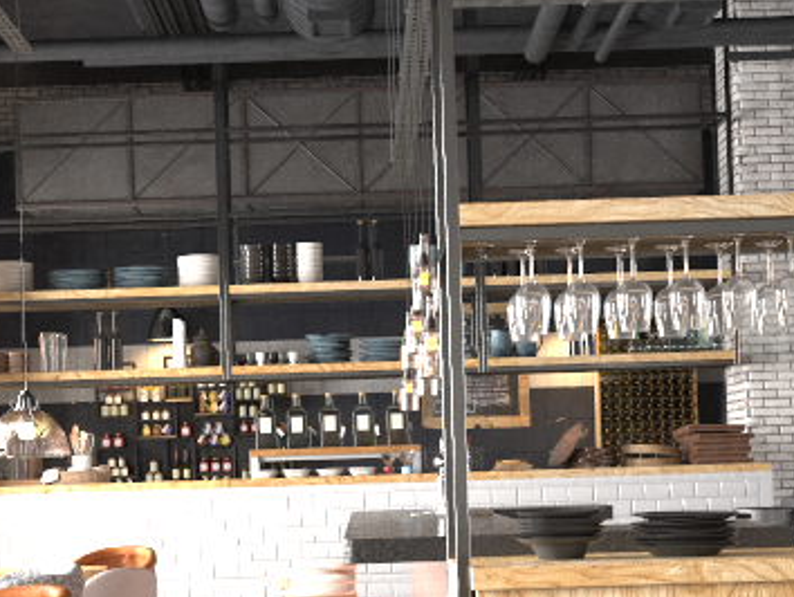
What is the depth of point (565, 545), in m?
5.67
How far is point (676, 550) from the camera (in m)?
5.67
